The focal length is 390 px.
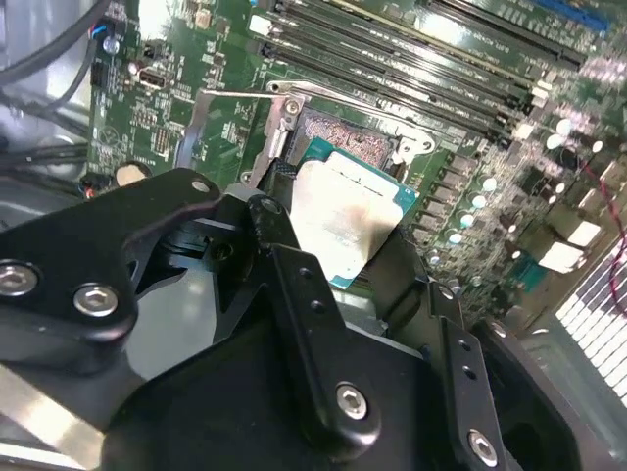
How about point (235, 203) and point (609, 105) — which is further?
point (609, 105)

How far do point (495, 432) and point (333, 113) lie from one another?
18.1 cm

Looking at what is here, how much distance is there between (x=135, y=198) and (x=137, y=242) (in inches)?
0.55

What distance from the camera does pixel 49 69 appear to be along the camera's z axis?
8.79 inches

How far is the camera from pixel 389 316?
0.440ft

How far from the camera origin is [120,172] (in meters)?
0.234

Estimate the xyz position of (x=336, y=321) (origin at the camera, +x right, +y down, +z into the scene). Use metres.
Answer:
(0.005, 0.018, 0.080)

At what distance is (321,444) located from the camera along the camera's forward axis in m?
0.060

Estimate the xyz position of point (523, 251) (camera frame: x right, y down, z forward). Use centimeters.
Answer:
(14.2, 1.3, 25.8)

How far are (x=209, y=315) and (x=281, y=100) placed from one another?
0.129 metres

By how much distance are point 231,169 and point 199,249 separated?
0.140 metres

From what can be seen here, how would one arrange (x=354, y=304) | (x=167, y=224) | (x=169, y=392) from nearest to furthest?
(x=169, y=392), (x=167, y=224), (x=354, y=304)

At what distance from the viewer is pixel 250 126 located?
226 mm

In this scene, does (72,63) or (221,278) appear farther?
(72,63)

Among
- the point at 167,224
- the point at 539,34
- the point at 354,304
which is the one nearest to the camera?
the point at 167,224

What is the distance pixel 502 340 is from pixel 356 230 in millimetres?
64

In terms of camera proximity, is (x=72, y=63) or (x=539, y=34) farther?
(x=72, y=63)

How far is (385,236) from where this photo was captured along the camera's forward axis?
6.03 inches

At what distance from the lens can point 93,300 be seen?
0.063 m

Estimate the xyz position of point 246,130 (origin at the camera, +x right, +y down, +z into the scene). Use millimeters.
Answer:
(-38, -60, 227)

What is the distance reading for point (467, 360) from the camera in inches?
3.58

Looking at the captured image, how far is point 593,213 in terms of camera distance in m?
0.234
